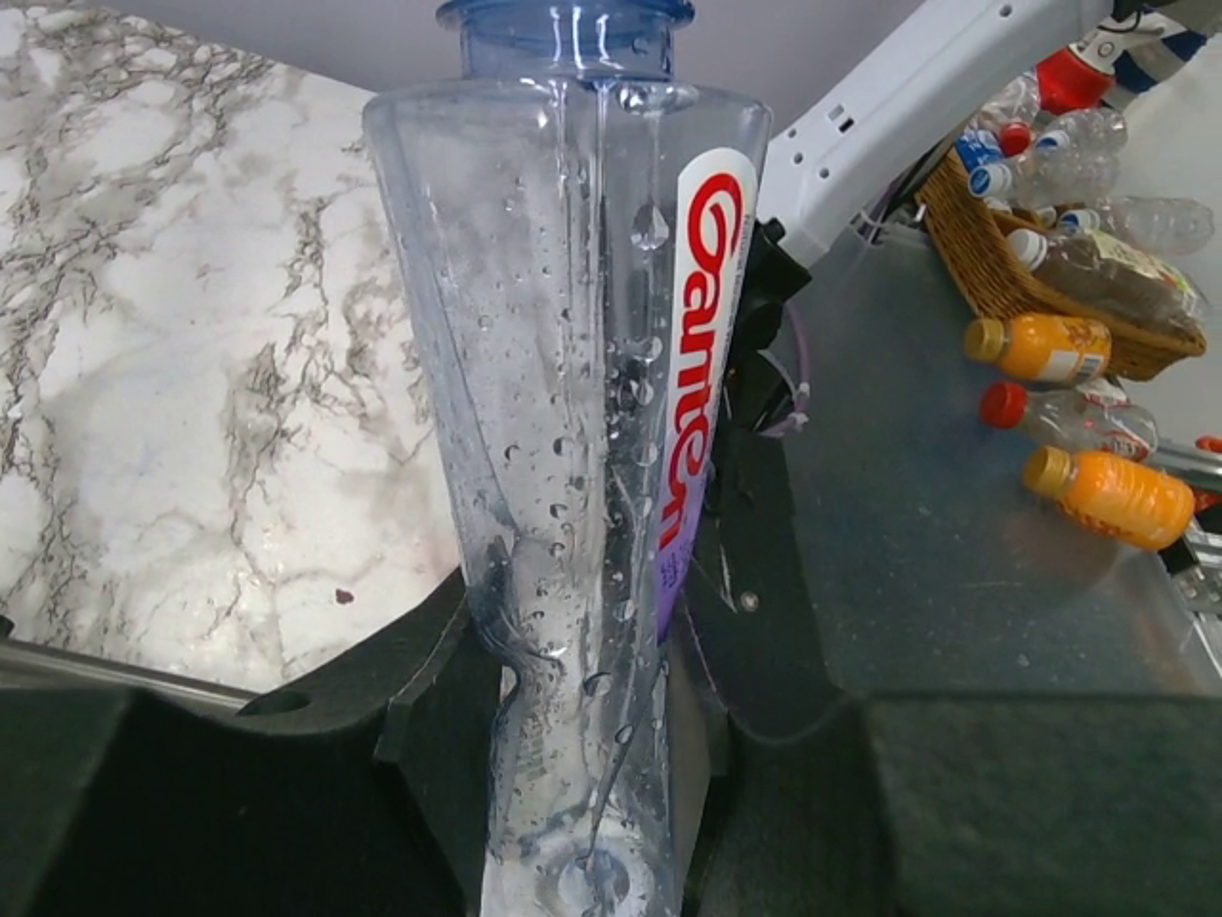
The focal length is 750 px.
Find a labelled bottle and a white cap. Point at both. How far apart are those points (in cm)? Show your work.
Labelled bottle: at (1072, 419), depth ~ 66.4 cm
White cap: at (1028, 247), depth ~ 73.4 cm
Gap across the image ~ 17.5 cm
Depth gap = 73.4 - 66.4 = 7.0 cm
Straight-line distance = sqrt(gap across the image**2 + depth gap**2) = sqrt(17.5**2 + 7.0**2) = 18.8 cm
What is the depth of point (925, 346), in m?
0.707
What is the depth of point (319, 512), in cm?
40.2
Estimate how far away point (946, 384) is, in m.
0.685
